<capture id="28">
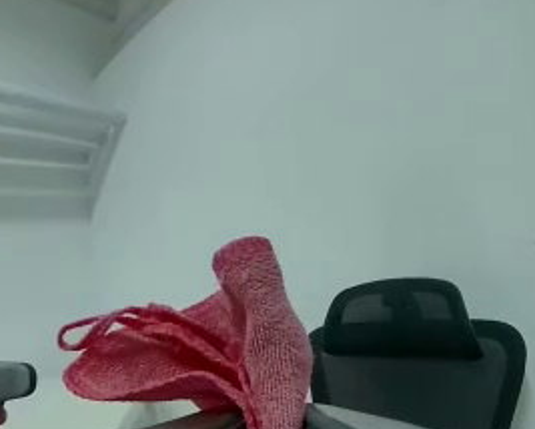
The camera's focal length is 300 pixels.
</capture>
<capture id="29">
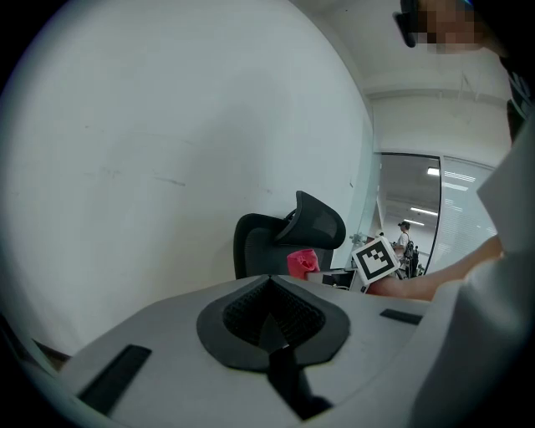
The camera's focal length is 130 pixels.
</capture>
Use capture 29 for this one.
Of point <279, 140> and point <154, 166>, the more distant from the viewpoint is point <279, 140>.
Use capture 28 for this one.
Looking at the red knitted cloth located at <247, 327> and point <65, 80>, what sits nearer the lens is the red knitted cloth located at <247, 327>.
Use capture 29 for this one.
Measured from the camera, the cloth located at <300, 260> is 0.280 meters away.
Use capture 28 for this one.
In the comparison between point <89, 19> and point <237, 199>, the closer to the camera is point <237, 199>.
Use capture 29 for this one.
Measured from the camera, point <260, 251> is 0.345 meters away.
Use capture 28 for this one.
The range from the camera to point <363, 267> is 0.795 meters.
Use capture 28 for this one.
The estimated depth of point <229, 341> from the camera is 0.097 meters.
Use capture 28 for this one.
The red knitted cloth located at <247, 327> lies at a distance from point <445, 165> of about 0.770 meters.
